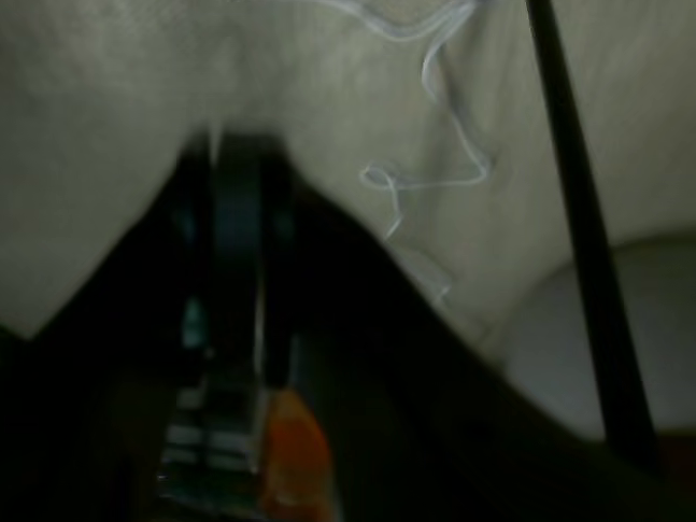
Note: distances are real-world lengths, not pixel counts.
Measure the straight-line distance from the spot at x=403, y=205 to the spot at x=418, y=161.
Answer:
11.5 cm
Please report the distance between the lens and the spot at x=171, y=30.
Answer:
83.7 cm
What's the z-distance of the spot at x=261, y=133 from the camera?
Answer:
100.0 cm
